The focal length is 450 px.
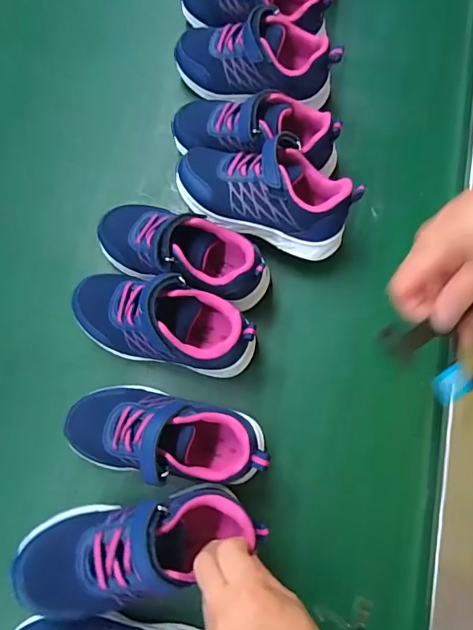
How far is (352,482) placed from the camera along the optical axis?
39.8 centimetres

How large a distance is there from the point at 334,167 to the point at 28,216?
1.102 ft

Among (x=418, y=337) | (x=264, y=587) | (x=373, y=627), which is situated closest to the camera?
(x=264, y=587)

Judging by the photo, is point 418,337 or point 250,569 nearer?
point 250,569

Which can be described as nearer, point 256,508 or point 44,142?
point 256,508

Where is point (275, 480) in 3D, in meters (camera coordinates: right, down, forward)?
(0.034, 0.146, 0.396)

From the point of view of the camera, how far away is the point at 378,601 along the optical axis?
373 millimetres

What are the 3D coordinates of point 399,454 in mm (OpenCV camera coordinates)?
(145, 125, 401)

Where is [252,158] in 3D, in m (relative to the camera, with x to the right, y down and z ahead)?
(0.015, -0.146, 0.420)

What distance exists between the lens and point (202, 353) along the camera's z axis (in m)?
0.376

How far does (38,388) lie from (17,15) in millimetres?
462

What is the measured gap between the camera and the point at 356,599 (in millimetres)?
372

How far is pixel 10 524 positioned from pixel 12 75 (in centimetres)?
49.6

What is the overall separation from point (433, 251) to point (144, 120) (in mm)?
365

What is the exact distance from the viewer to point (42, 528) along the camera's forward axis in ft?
1.082

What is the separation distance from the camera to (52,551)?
0.321m

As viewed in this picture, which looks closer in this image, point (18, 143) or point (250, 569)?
point (250, 569)

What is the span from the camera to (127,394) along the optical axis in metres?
0.392

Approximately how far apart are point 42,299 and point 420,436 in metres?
0.419

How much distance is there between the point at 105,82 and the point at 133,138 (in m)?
0.091

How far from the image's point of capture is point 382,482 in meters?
0.398

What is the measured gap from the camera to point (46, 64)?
528 mm

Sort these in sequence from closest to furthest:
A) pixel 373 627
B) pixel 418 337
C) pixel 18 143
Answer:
1. pixel 418 337
2. pixel 373 627
3. pixel 18 143
